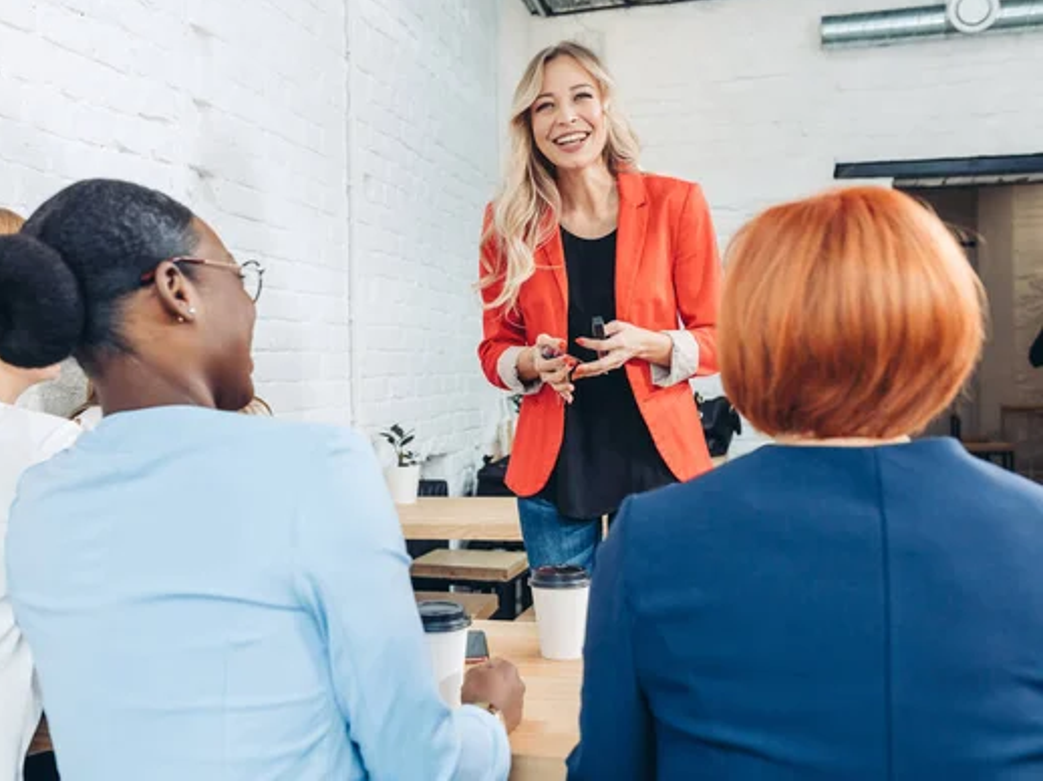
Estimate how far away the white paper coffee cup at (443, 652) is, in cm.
117.9
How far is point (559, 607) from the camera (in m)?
1.404
